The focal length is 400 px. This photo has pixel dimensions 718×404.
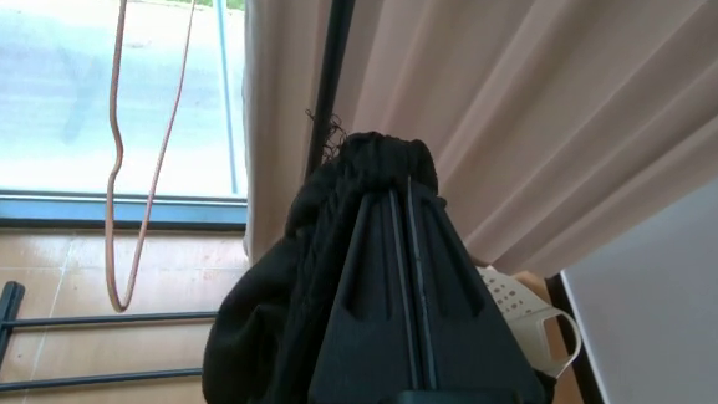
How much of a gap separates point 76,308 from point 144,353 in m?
0.224

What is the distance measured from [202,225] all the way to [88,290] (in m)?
0.352

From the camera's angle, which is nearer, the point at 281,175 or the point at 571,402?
the point at 281,175

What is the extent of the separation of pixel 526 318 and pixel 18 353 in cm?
132.4

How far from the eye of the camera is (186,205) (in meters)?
1.308

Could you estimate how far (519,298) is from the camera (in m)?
1.110

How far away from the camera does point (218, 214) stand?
1.327 metres

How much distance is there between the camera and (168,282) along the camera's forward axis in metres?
1.184

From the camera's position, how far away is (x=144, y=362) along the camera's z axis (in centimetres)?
106.6

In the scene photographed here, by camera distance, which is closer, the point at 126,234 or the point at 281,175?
the point at 281,175

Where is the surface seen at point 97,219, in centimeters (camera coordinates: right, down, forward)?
(-77.7, 5.2, 120.0)

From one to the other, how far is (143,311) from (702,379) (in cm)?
148.5

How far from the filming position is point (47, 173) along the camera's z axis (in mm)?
1211

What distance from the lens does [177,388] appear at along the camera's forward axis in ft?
3.466

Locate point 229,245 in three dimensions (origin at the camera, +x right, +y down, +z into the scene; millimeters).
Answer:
(-415, 141, 1299)

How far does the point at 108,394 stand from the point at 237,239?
21.02 inches

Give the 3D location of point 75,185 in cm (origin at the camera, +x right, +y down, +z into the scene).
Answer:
(-85.4, -4.8, 121.8)

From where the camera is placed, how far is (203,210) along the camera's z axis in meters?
1.317

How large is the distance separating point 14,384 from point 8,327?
147mm

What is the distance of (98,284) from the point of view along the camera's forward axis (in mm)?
1136
